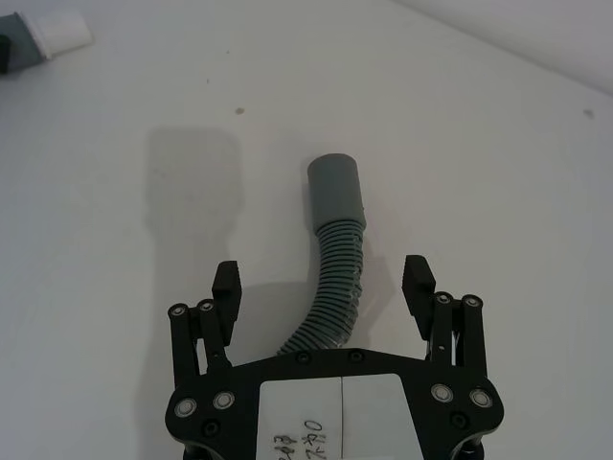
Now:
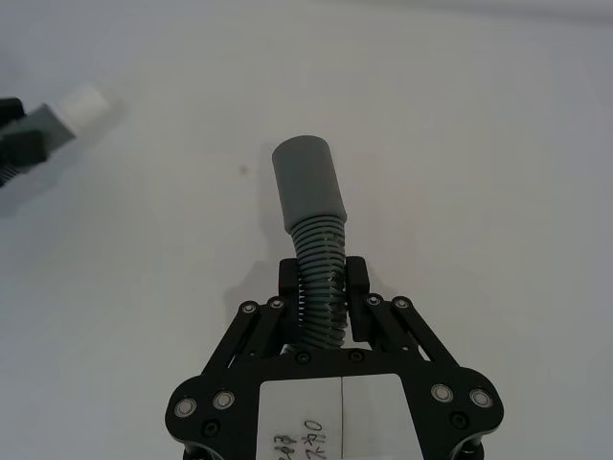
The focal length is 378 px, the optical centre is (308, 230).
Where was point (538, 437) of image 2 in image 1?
hidden
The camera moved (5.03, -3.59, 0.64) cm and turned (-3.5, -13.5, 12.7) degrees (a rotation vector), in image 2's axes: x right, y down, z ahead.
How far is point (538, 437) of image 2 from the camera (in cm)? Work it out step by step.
Same point in image 1: hidden, so can't triangulate
Depth by eye ≈ 15.6 cm
